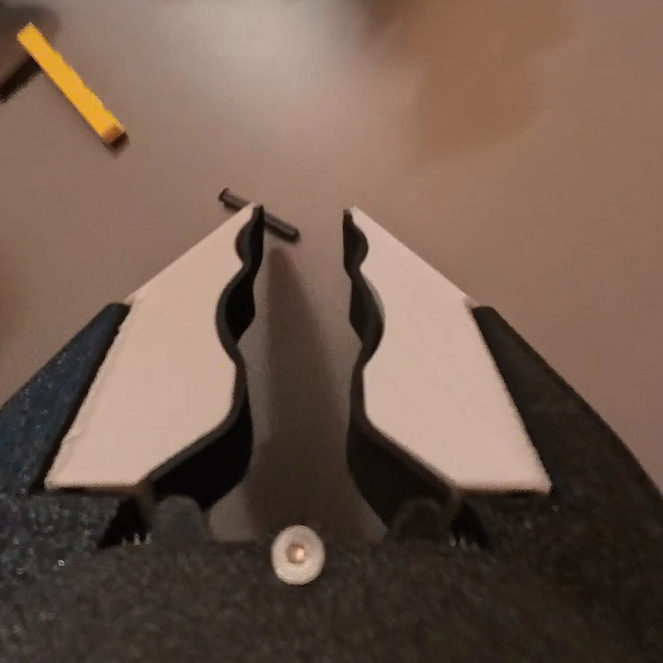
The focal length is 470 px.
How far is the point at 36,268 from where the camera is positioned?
171 mm

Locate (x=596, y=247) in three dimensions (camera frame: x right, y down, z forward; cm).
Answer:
(8.1, -2.8, 14.5)

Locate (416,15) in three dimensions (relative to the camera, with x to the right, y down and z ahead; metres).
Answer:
(0.032, -0.118, 0.158)

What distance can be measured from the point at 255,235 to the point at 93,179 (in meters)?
0.095

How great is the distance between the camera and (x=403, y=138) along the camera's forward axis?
0.156 meters

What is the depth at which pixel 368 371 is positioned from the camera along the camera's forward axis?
0.268 ft

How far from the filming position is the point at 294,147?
0.161 metres

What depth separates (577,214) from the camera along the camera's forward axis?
0.147 m

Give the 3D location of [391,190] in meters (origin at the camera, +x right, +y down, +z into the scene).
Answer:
(0.021, -0.050, 0.155)

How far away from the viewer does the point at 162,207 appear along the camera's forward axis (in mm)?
166

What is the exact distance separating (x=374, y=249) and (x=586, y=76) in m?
0.106

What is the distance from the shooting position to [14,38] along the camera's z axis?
0.594ft

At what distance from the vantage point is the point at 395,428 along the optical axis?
0.074 m

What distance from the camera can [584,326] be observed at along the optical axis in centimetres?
14.5

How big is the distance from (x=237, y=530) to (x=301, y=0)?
19.0 centimetres
